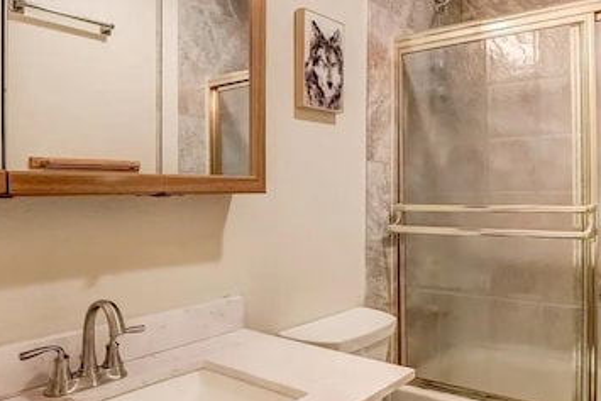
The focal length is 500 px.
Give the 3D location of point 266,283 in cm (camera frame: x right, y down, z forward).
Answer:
(-10, 25, 157)

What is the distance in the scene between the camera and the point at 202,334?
1373mm

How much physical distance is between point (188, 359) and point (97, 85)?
653 millimetres

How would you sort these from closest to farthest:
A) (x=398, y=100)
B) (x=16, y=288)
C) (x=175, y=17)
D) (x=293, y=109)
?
(x=16, y=288)
(x=175, y=17)
(x=293, y=109)
(x=398, y=100)

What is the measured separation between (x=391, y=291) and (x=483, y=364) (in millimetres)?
461

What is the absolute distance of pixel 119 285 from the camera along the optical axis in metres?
1.23

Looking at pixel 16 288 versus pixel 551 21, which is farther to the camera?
pixel 551 21

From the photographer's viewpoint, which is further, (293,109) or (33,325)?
(293,109)

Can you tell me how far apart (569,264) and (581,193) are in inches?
10.2

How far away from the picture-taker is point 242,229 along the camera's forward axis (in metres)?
1.50

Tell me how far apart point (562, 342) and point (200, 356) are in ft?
4.24

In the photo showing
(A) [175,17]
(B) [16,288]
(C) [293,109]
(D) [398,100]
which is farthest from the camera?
(D) [398,100]

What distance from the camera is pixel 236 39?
1381mm

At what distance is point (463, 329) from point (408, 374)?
1050 mm

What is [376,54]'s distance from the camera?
203 centimetres

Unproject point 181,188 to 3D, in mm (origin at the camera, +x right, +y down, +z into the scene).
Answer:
(-274, -30, 1236)

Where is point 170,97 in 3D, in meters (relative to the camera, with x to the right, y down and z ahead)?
(-0.31, -0.25, 1.27)

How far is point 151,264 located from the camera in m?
1.29

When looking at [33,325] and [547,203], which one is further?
[547,203]

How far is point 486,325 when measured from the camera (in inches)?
76.6

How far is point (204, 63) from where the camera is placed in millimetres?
1329

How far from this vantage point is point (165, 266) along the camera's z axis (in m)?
1.31

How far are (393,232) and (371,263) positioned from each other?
0.18 m
